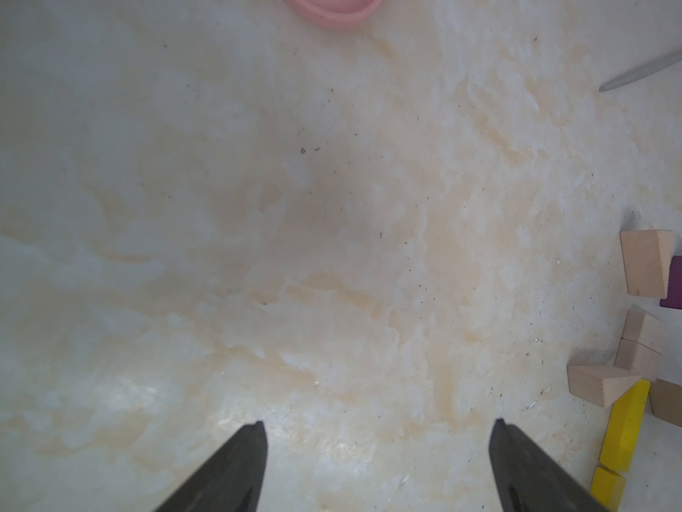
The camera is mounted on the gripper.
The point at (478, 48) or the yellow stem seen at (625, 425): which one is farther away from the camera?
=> The yellow stem seen at (625, 425).
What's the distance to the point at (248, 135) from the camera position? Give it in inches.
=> Around 5.5 in.
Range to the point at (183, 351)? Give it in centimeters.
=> Around 13.4 cm.
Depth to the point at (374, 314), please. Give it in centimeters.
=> Around 16.6 cm.
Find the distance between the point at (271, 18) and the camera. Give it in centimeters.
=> Around 13.9 cm.
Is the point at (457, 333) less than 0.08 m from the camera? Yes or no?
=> No.
